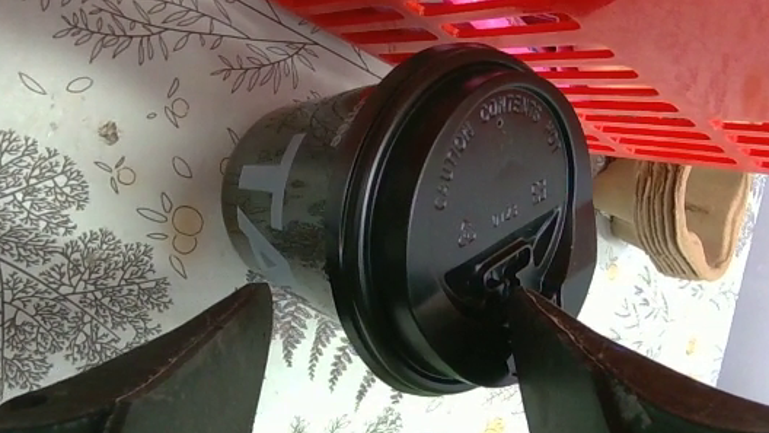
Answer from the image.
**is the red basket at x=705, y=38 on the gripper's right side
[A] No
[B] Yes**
[B] Yes

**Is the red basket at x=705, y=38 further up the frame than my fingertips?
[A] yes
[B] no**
[A] yes

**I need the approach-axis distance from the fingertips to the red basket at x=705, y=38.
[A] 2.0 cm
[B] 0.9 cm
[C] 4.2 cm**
[C] 4.2 cm

